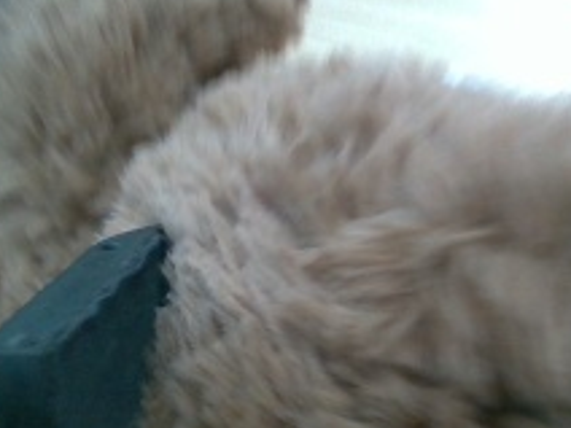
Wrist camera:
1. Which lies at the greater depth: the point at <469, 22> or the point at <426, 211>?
The point at <469, 22>.
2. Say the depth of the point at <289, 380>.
7.1cm.
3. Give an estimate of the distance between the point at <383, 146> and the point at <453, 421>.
3.6cm.
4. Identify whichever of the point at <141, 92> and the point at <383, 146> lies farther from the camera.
The point at <141, 92>.
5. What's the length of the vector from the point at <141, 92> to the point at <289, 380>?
8.1cm.
